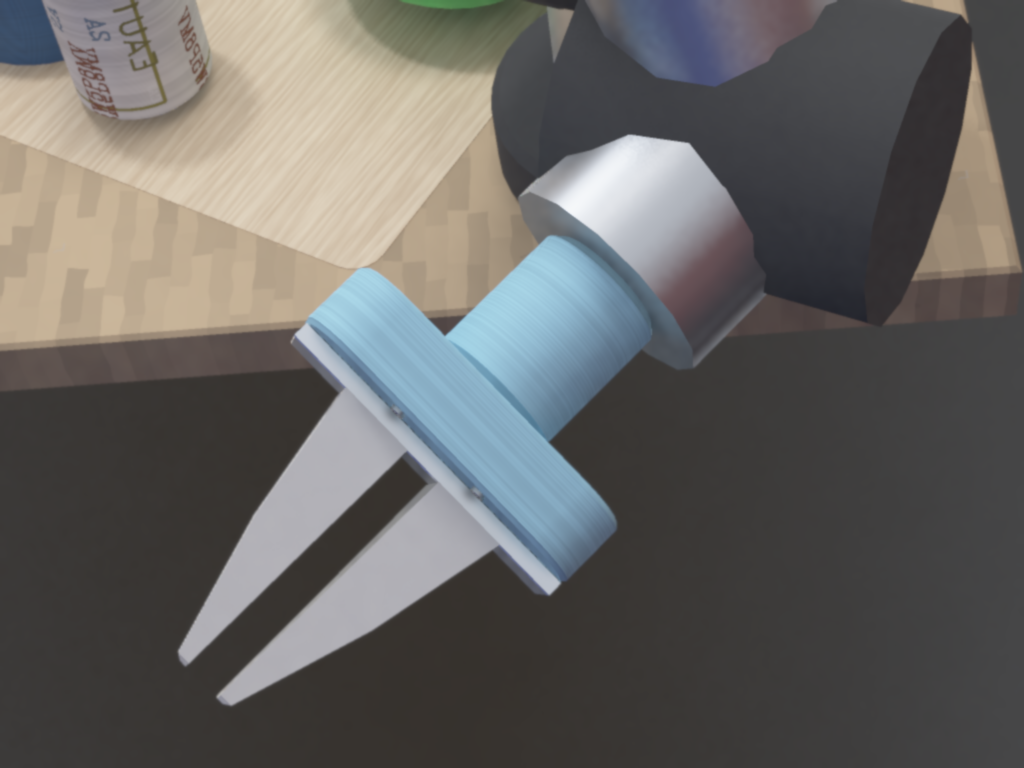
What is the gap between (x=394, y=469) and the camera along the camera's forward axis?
1609 mm

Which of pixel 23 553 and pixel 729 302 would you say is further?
pixel 23 553

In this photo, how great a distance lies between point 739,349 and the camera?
1645 millimetres

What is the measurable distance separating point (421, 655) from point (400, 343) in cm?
92.1

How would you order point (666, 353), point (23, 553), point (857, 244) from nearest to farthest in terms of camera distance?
point (857, 244) → point (666, 353) → point (23, 553)

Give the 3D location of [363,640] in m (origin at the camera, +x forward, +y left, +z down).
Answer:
(1.515, 0.109, 0.188)

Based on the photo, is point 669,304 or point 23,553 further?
point 23,553

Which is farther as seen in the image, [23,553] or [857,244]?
[23,553]

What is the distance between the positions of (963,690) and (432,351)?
0.924m

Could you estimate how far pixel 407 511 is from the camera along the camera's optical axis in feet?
2.030

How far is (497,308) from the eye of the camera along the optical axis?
62.5 centimetres

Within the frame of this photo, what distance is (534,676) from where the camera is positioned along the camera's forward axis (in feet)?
4.860

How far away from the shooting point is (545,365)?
2.023 feet

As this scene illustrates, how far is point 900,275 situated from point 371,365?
0.175 meters

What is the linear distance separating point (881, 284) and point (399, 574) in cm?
17.2

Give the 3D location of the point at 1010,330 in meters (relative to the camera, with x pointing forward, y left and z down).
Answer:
(1.628, -0.394, -0.042)

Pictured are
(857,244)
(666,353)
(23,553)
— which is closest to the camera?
(857,244)

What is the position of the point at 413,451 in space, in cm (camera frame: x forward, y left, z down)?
(62.0, 3.0, 2.0)

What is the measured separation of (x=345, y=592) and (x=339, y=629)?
0.037 feet

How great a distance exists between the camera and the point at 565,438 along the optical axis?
160.9 cm

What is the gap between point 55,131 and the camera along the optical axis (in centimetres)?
89.4

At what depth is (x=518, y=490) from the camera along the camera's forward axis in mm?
608

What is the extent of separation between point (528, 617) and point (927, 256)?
76.2 centimetres
